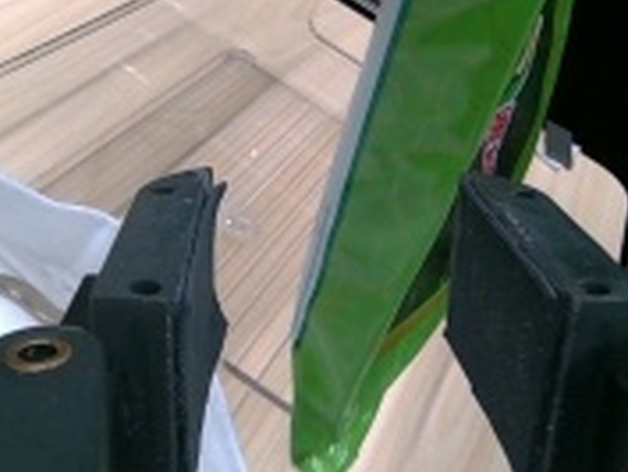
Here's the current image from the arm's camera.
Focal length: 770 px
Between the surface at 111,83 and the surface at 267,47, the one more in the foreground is the surface at 111,83.
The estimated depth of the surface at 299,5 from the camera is 52.1 centimetres.
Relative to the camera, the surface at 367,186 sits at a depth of 12.8 centimetres.
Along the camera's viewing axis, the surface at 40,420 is 6.4 centimetres out.
